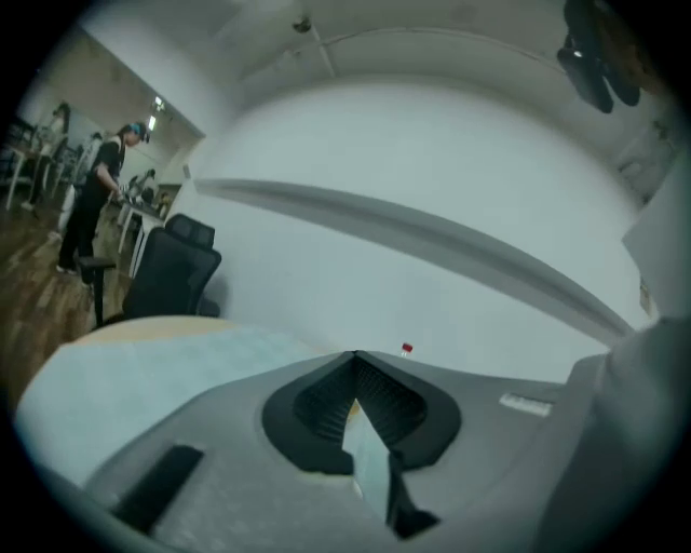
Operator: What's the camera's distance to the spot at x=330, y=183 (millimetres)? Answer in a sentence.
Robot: The spot at x=330, y=183 sits 800mm from the camera.
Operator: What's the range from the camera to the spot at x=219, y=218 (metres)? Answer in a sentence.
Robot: The distance from the camera to the spot at x=219, y=218 is 1.307m.
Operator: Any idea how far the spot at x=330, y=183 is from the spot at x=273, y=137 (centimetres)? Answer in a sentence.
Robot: The straight-line distance between the spot at x=330, y=183 and the spot at x=273, y=137 is 90.7cm.
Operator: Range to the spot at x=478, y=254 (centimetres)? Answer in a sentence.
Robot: In camera coordinates, the spot at x=478, y=254 has a depth of 69.8cm.
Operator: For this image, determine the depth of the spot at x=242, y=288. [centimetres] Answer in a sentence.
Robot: The camera is separated from the spot at x=242, y=288 by 105.0cm.
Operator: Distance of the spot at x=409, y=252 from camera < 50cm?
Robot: No.
